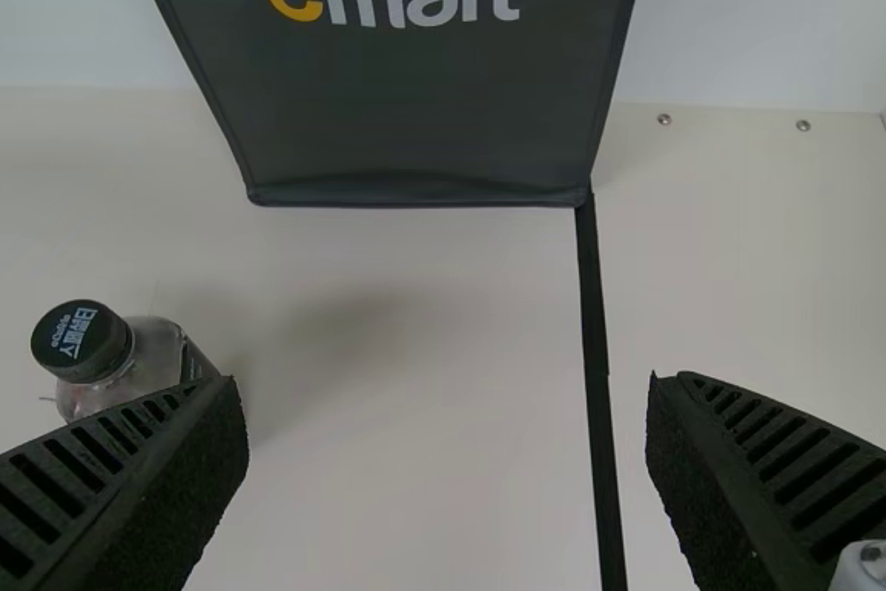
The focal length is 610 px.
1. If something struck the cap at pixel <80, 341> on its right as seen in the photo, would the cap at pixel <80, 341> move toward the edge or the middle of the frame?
The edge
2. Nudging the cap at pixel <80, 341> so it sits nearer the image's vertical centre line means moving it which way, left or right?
Right
